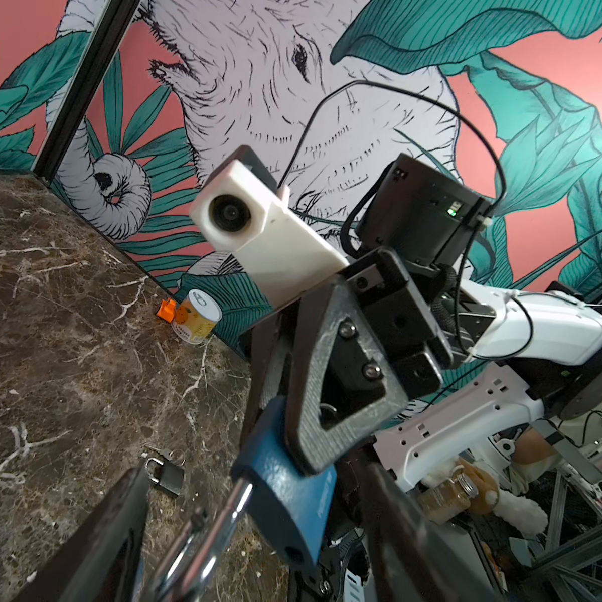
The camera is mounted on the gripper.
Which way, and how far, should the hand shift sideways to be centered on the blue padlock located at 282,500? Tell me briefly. 0.010 meters right, approximately.
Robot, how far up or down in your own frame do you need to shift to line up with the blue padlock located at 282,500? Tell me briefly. The blue padlock located at 282,500 is 0.010 meters down.
